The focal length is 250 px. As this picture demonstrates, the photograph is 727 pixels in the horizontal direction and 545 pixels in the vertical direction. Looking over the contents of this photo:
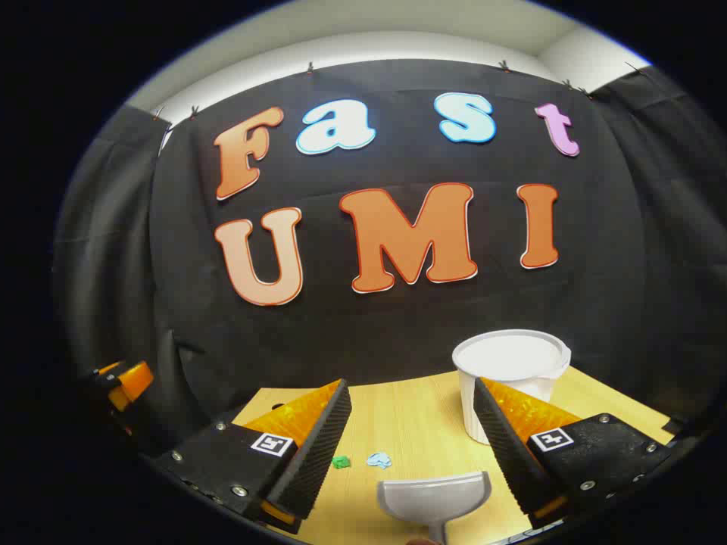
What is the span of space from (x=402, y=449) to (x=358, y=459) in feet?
0.314

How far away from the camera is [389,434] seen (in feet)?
1.468

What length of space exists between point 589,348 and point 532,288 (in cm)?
45.3

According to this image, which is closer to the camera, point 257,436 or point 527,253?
point 257,436

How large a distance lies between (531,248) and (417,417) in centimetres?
65.5

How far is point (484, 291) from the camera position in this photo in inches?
26.79

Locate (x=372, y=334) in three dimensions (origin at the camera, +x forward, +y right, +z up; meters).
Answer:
(0.730, 0.024, -0.211)

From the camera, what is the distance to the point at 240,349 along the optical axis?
0.738 metres

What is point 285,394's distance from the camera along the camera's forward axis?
72.2 centimetres

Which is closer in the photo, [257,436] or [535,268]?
[257,436]

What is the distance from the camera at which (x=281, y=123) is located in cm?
72.7

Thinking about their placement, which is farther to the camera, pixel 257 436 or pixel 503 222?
pixel 503 222

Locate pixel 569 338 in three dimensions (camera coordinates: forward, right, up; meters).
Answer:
(0.655, 0.754, -0.261)

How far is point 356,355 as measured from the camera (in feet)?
2.437

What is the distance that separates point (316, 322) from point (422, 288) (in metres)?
0.342

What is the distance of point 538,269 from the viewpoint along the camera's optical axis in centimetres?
65.8

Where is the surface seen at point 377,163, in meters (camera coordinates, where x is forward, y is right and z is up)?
(0.684, 0.031, 0.373)

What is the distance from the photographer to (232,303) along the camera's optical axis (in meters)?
0.751

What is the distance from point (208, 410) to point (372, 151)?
3.777 ft

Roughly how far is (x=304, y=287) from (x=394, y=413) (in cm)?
48.0

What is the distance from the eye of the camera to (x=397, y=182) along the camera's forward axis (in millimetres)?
683
